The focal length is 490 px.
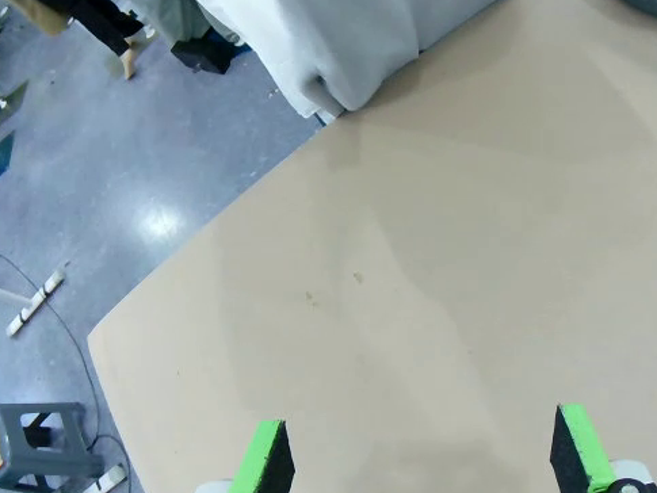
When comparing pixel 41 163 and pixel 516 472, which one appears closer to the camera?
pixel 516 472

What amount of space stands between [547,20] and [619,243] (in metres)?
0.29

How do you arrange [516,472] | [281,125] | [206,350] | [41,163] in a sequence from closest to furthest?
[516,472] → [206,350] → [281,125] → [41,163]

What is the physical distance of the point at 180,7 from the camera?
1828 millimetres

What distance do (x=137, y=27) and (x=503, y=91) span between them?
7.335ft

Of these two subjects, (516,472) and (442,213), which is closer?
(516,472)

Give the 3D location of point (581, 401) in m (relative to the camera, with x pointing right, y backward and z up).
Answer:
(0.222, -0.377, -0.137)

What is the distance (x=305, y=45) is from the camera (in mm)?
449

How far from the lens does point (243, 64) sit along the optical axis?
1.94 m

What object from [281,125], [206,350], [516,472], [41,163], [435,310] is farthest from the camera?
[41,163]

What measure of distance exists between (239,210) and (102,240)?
1611 millimetres

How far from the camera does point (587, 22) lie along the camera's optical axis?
0.49 m

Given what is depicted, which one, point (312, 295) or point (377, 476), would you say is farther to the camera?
point (312, 295)

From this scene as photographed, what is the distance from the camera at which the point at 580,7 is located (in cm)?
49.8

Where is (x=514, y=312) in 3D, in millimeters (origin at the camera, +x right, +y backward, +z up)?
(171, -427, -60)

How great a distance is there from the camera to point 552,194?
44.6 cm

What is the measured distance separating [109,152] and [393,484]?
2.12 meters

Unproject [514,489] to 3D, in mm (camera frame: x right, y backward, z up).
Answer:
(162, -375, -216)

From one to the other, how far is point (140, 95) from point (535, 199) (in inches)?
84.43

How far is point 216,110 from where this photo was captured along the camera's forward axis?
6.258 ft

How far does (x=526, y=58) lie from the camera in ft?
1.65

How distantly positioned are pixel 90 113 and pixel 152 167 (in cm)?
72.9

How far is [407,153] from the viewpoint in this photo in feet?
1.72
